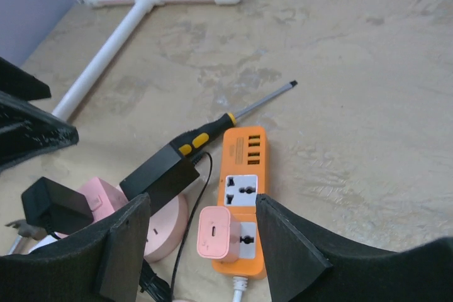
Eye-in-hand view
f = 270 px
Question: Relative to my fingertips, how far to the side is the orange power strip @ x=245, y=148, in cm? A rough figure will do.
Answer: right by 4 cm

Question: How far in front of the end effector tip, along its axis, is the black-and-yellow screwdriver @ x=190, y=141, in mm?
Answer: 159 mm

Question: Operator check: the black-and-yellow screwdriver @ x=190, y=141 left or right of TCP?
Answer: left

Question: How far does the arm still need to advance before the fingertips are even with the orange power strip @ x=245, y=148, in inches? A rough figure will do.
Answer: 5 in

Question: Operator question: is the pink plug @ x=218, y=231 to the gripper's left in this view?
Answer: no

